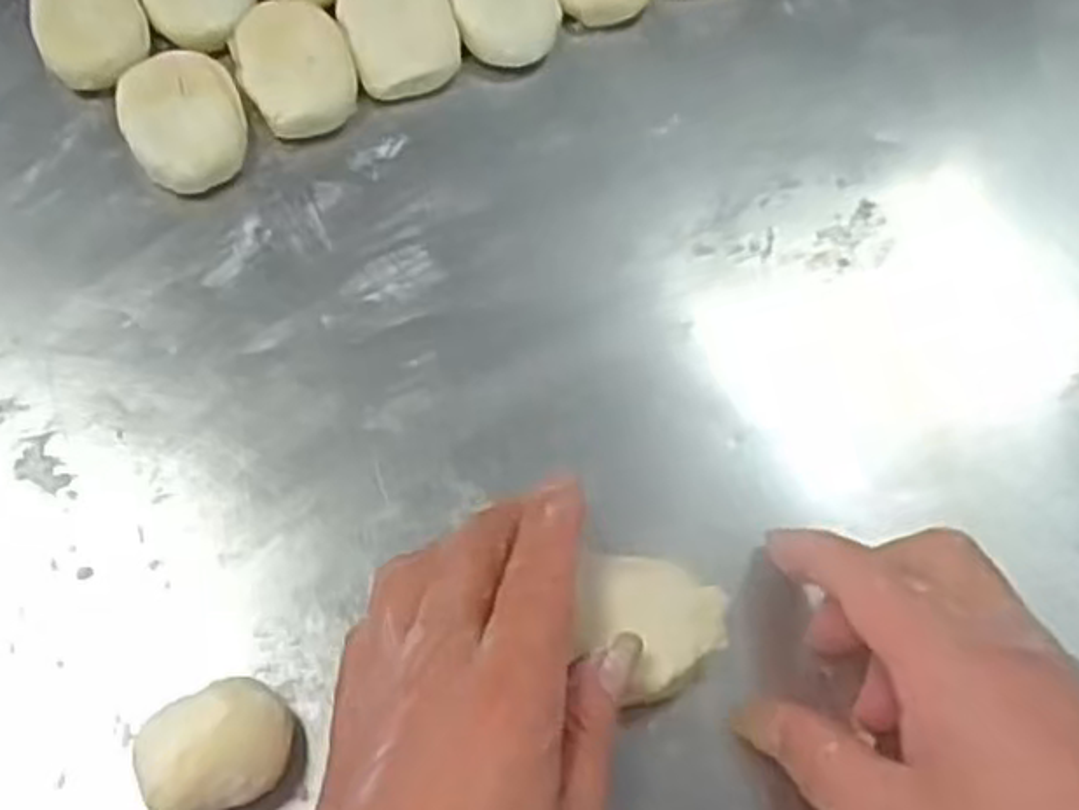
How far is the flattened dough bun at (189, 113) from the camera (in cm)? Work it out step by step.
Endpoints: (181, 50), (181, 195)
Actual size: about 5.8 cm
Apparent size = 195 - 50 = 145 px
Focal length: about 1160 px
Depth = focal length * actual size / apparent size = 1160 * 5.8 / 145 = 46.4 cm
